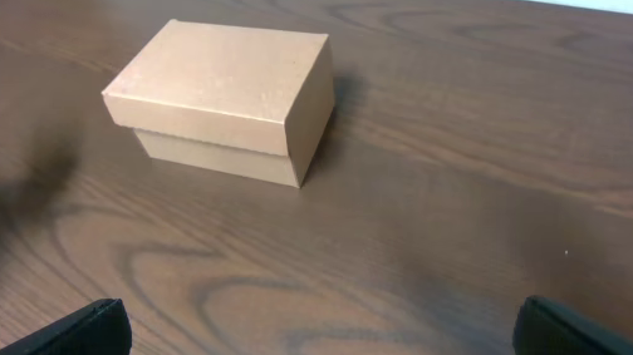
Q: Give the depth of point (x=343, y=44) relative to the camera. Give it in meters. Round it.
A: 0.58
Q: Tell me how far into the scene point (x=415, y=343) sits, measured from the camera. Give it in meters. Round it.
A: 0.33
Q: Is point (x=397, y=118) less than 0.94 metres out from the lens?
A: yes
